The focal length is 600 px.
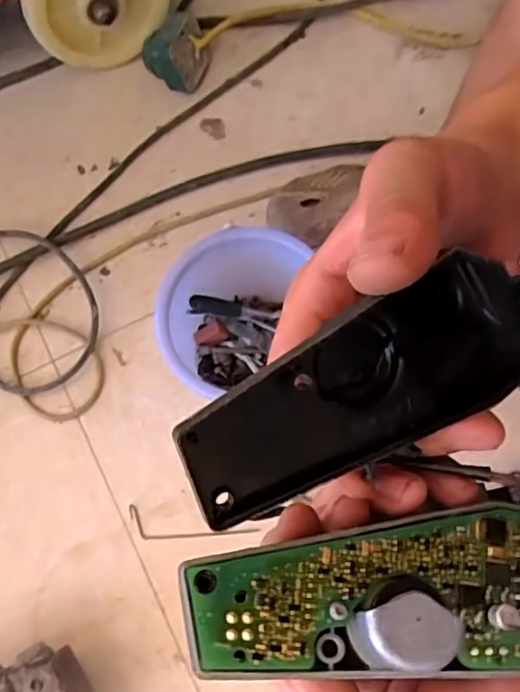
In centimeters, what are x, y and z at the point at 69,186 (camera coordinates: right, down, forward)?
(-27.2, -21.4, 87.0)

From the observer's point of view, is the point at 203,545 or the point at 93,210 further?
the point at 93,210

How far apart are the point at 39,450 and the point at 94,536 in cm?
13.3

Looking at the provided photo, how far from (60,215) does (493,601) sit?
0.817 metres

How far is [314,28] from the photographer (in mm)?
941

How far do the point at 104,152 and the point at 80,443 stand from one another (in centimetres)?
41.1

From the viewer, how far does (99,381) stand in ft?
2.551

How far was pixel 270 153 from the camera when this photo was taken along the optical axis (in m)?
0.883

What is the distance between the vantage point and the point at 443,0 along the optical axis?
93.7 centimetres

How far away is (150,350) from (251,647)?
0.684 m

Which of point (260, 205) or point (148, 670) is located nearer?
point (148, 670)

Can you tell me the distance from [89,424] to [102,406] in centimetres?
2.8

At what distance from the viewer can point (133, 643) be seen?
69.3 cm

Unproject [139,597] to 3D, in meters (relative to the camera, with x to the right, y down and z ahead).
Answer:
(-0.152, 0.317, 0.707)

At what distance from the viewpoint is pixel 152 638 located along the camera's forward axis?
0.694 metres

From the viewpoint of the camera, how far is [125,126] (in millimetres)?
895

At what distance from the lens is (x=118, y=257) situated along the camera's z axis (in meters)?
0.841

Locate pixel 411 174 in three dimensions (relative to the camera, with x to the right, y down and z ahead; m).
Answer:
(0.044, -0.049, 0.187)

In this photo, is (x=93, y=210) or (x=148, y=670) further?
(x=93, y=210)

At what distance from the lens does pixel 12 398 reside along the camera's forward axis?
2.546ft

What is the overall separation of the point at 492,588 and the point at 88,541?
65.5 centimetres
